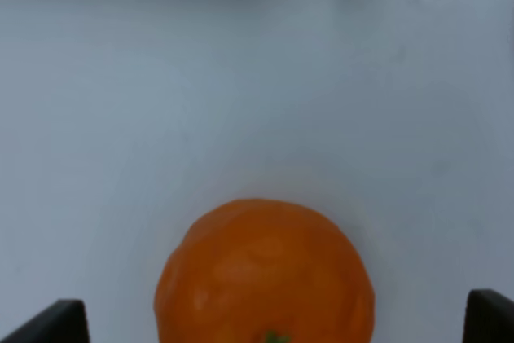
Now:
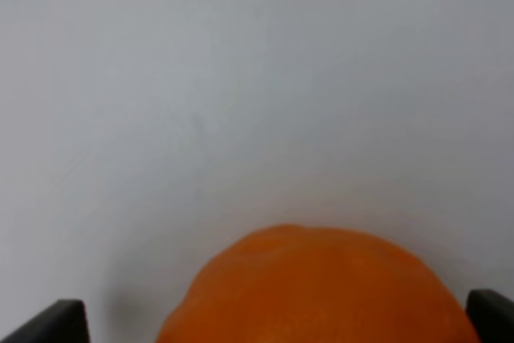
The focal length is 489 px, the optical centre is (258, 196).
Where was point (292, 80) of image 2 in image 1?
[249, 99]
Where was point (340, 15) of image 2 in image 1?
[279, 58]
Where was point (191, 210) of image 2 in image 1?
[181, 190]
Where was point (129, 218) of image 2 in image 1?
[136, 197]
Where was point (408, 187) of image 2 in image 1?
[328, 171]
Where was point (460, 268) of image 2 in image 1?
[365, 226]
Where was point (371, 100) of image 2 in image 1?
[301, 113]
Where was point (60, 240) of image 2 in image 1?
[86, 214]
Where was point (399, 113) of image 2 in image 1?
[320, 121]
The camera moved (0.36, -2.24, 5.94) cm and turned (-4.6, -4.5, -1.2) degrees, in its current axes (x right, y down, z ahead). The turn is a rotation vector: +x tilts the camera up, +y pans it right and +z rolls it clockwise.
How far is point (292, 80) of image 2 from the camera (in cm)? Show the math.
Match in image 1: (249, 99)
Lens distortion: small
With the camera's turn undone = (249, 99) rotated by (4.6, 4.5, 1.2) degrees = (290, 57)
Parallax in y = 57 - 80 = -23 px
Pixels from centre = 57 - 196 = -139 px
Depth = (focal length * move down - pixels from centre * move ahead) / parallax = (489 * (-2.24) - (-139) * 5.94) / (-23) = (-1095.36 - (-825.66)) / (-23) = -269.7 / (-23) = 11.7 cm
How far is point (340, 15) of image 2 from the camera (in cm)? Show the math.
Match in image 1: (279, 58)
Lens distortion: small
With the camera's turn undone = (279, 58) rotated by (4.6, 4.5, 1.2) degrees = (322, 14)
Parallax in x = 322 - 340 = -18 px
Pixels from centre = 322 - 258 = 64 px
Depth = (focal length * move right - pixels from centre * move ahead) / parallax = (489 * 0.36 - 64 * 5.94) / (-18) = (176.04 - 380.16) / (-18) = -204.12 / (-18) = 11.3 cm
